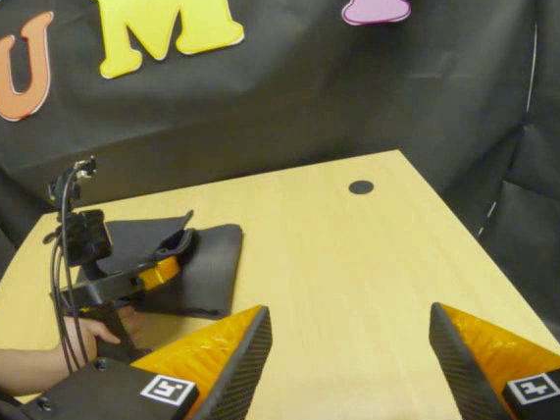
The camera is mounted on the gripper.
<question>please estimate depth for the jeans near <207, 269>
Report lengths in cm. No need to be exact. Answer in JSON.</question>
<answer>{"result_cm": 51}</answer>
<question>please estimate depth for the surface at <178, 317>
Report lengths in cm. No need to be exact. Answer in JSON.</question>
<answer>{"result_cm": 45}</answer>
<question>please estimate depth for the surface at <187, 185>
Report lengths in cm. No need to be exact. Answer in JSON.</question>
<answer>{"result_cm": 81}</answer>
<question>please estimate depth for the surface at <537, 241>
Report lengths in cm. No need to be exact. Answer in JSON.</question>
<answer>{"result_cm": 75}</answer>
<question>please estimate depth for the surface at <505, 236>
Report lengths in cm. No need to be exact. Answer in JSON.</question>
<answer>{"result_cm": 86}</answer>
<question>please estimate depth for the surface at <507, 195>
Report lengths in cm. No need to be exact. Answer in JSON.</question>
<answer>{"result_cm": 81}</answer>
